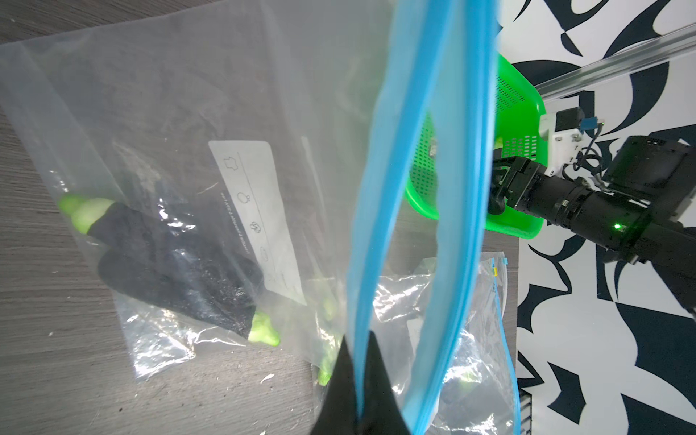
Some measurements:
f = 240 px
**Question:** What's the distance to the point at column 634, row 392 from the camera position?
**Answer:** Looks like 471 mm.

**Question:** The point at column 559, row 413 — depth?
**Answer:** It's 559 mm away.

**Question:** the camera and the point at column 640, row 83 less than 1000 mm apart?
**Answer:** Yes.

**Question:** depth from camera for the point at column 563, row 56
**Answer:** Close to 517 mm.

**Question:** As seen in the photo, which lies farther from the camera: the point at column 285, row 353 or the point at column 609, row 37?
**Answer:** The point at column 609, row 37 is further away.

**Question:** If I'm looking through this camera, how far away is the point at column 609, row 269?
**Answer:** Depth: 514 mm.

